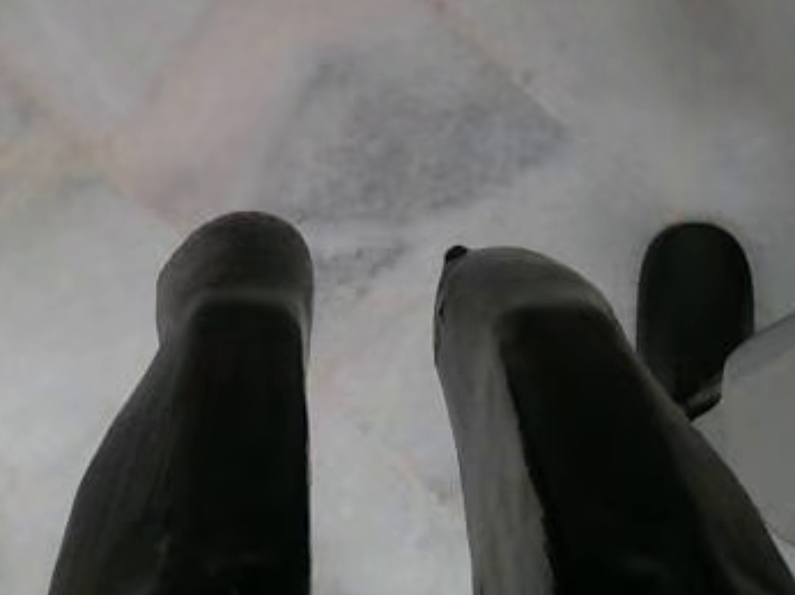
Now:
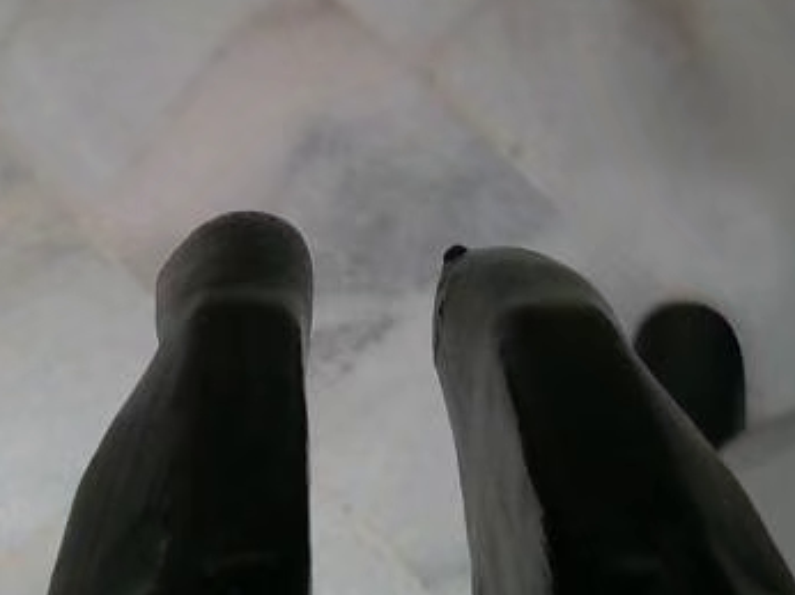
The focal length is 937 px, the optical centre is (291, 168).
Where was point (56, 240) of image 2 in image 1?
[72, 175]
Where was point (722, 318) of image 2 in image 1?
[731, 235]
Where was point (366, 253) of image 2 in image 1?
[379, 181]
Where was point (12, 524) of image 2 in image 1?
[38, 452]
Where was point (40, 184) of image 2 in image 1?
[55, 121]
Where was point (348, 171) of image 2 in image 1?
[360, 100]
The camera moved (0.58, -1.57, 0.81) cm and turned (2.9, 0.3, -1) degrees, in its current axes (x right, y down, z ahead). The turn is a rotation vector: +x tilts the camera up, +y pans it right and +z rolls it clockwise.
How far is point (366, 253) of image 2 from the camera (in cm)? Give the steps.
Same point in image 1: (379, 181)
Lens distortion: small
Without the rotation = (379, 181) rotated by (-2.9, -0.3, 1) degrees = (374, 230)
Parallax in y = 230 − 253 = -23 px
Pixels from centre = 230 − 168 = 62 px
Depth = (focal length × move down − pixels from centre × move ahead) ÷ parallax = (937 × (-1.57) − 62 × 0.81) ÷ (-23) = (-1471.09 − 50.22) ÷ (-23) = -1521.31 ÷ (-23) = 66.1 cm
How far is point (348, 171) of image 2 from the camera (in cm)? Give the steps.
Same point in image 1: (360, 100)
Lens distortion: small
Without the rotation = (360, 100) rotated by (-2.9, -0.3, 1) degrees = (356, 149)
Parallax in y = 149 − 171 = -22 px
Pixels from centre = 149 − 168 = -19 px
Depth = (focal length × move down − pixels from centre × move ahead) ÷ parallax = (937 × (-1.57) − (-19) × 0.81) ÷ (-22) = (-1471.09 − (-15.39)) ÷ (-22) = -1455.7 ÷ (-22) = 66.2 cm
